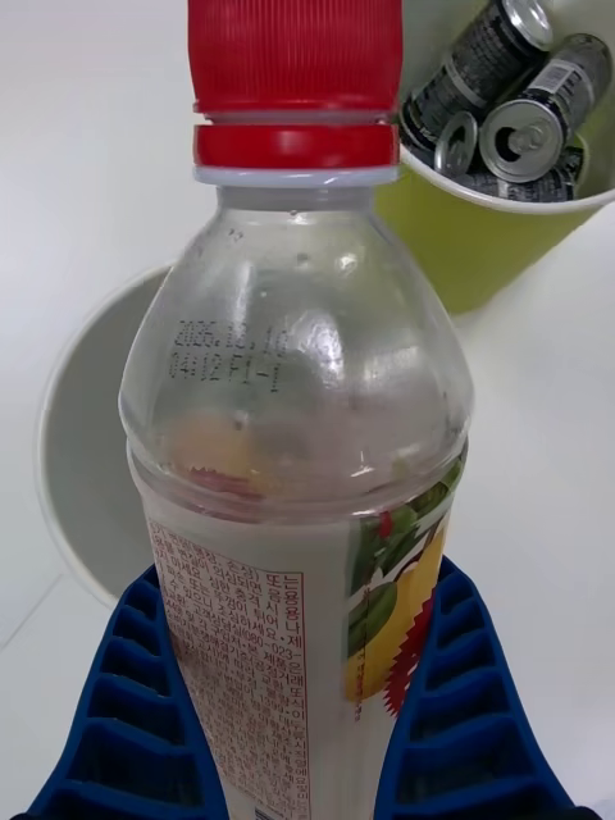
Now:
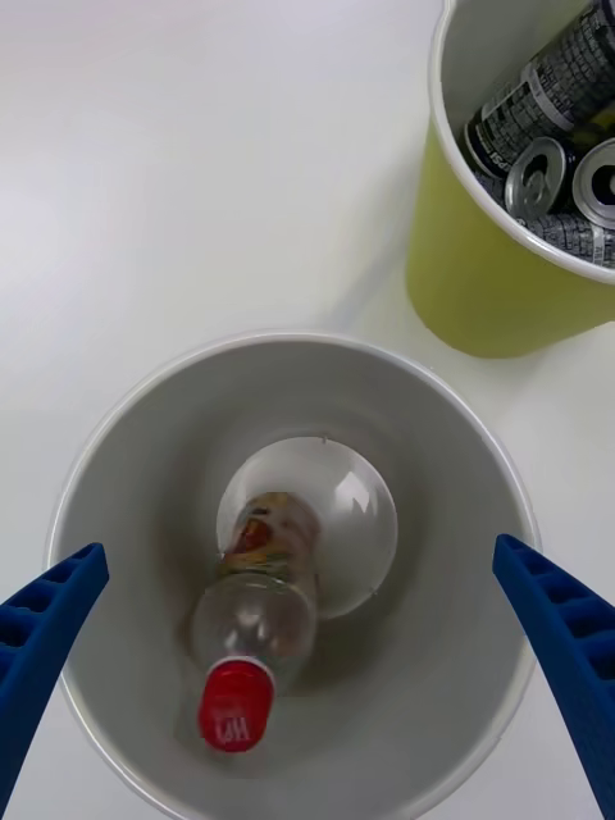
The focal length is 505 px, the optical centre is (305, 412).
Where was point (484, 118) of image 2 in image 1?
[414, 99]
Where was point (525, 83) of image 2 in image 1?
[443, 67]
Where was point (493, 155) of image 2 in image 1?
[423, 130]
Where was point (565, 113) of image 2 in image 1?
[476, 90]
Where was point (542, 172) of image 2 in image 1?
[461, 141]
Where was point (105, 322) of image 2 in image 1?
[91, 290]
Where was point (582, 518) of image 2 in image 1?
[519, 453]
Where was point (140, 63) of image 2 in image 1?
[122, 64]
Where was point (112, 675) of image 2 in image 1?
[94, 534]
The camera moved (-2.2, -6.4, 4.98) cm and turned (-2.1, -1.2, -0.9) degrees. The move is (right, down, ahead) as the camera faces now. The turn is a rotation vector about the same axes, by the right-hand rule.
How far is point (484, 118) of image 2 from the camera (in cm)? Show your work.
Match in image 1: (414, 99)
Lens distortion: small
Without the rotation = (414, 99) rotated by (2.1, 1.2, 0.9) degrees = (433, 73)
Parallax in x = 433 − 484 = -51 px
Pixels from centre = 433 − 305 = 128 px
Depth = (focal length × move right − pixels from centre × move ahead) ÷ parallax = (505 × (-2.2) − 128 × 4.98) ÷ (-51) = (-1111 − 637.44) ÷ (-51) = -1748.44 ÷ (-51) = 34.3 cm
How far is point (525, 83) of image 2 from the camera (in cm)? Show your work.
Match in image 1: (443, 67)
Lens distortion: small
Without the rotation = (443, 67) rotated by (2.1, 1.2, 0.9) degrees = (464, 39)
Parallax in x = 464 − 525 = -61 px
Pixels from centre = 464 − 305 = 159 px
Depth = (focal length × move right − pixels from centre × move ahead) ÷ parallax = (505 × (-2.2) − 159 × 4.98) ÷ (-61) = (-1111 − 791.82) ÷ (-61) = -1902.82 ÷ (-61) = 31.2 cm
